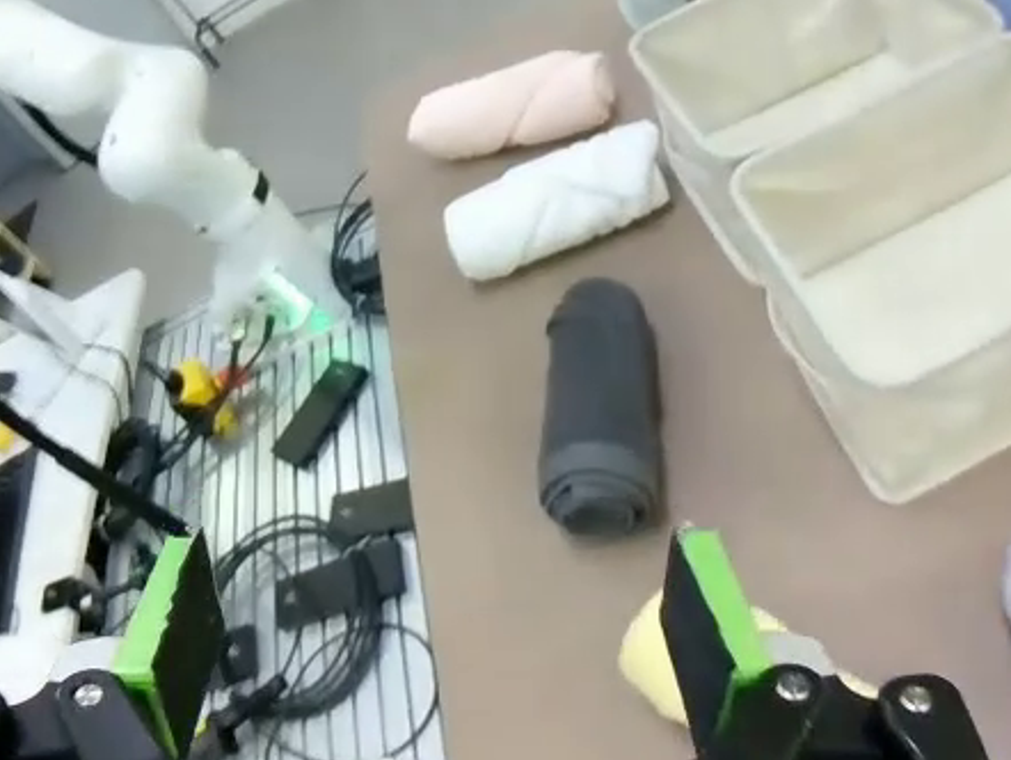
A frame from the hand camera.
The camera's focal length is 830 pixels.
The breadth of the dark grey roll is about 8.6 centimeters.
